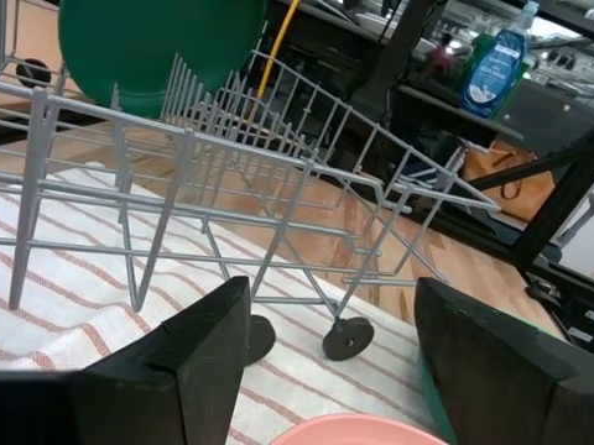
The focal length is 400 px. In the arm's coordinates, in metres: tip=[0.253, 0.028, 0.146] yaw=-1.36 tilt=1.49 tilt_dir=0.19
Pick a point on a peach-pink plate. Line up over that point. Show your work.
Peach-pink plate: at (339, 425)
Where the gripper would land: below the picture
Error right in the picture ≈ 0.061 m
Error up in the picture ≈ 0.059 m
Picture right, in the arm's axes = (cos(yaw), sin(yaw)) = (cos(-1.36), sin(-1.36)) = (0.209, -0.978)
Picture up, in the arm's axes = (-sin(yaw), cos(yaw)) = (0.978, 0.209)
Move = error right × picture right + error up × picture up = 0.061 × (0.209, -0.978) + 0.059 × (0.978, 0.209) = (0.070, -0.047) m
Goal = tip + move = (0.253, 0.028) + (0.070, -0.047) = (0.323, -0.019) m
Length of the move = √(0.070² + (-0.047)²) = 0.084 m
Already lined up (within 0.02 m)? 0.084 ≥ 0.02, so no
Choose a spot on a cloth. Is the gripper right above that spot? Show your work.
Cloth: at (73, 323)
Where the gripper would land: below the picture
Error right in the picture ≈ -0.103 m
Error up in the picture ≈ 0.115 m
Picture right, in the arm's axes = (cos(yaw), sin(yaw)) = (cos(-1.36), sin(-1.36)) = (0.209, -0.978)
Picture up, in the arm's axes = (-sin(yaw), cos(yaw)) = (0.978, 0.209)
Move = error right × picture right + error up × picture up = -0.103 × (0.209, -0.978) + 0.115 × (0.978, 0.209) = (0.091, 0.125) m
Goal = tip + move = (0.253, 0.028) + (0.091, 0.125) = (0.344, 0.153) m
Length of the move = √(0.091² + 0.125²) = 0.155 m
Lined up (within 0.02 m)? 0.155 ≥ 0.02, so no
